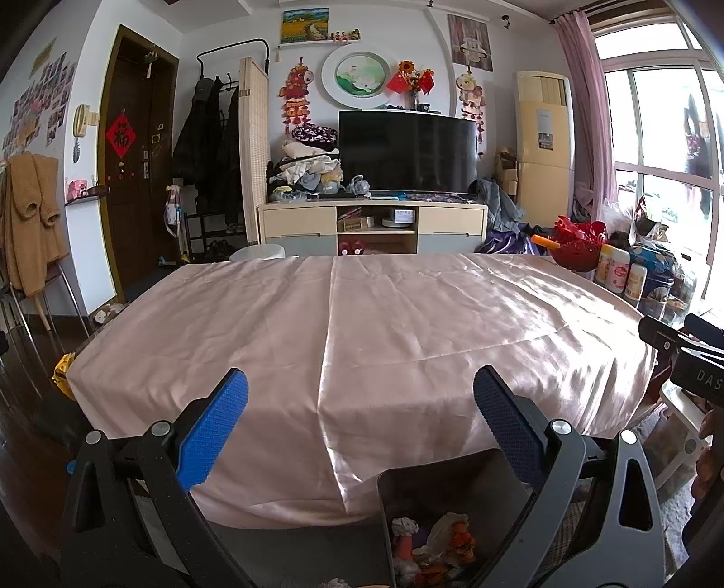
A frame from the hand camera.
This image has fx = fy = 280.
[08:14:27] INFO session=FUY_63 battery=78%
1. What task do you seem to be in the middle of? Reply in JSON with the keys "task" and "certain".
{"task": "unclear; the gripper is empty and held near a cloth-covered surface and an open bin", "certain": false}
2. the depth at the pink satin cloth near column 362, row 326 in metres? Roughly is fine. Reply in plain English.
Estimated at 0.38 m.
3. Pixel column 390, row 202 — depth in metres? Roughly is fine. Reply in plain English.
Approximately 1.67 m.
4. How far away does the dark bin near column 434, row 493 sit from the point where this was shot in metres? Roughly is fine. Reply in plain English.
I'd say 0.34 m.
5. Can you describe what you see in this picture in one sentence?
A living room seen over a large surface draped in shiny pink cloth, with a television on a cabinet against the far wall, a window on the right and an open dark bin in front of me between my gripper's fingers.
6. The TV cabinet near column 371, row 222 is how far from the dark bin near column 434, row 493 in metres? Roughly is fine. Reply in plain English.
Looks like 1.65 m.
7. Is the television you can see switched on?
No, its screen is dark.
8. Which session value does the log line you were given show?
The session value is FUY_63.
